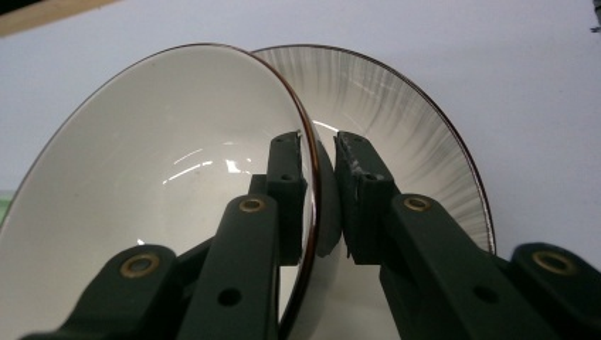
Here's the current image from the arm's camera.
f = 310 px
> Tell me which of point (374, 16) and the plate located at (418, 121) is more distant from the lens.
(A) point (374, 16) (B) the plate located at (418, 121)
A
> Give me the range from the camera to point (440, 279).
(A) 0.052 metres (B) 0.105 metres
A
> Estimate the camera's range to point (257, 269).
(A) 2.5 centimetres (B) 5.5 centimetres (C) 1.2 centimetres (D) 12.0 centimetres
B
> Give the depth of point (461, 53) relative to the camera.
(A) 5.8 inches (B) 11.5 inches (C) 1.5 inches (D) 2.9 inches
A
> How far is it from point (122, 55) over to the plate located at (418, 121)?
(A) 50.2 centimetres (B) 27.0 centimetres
B
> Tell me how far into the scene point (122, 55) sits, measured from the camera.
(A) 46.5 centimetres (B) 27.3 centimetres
B
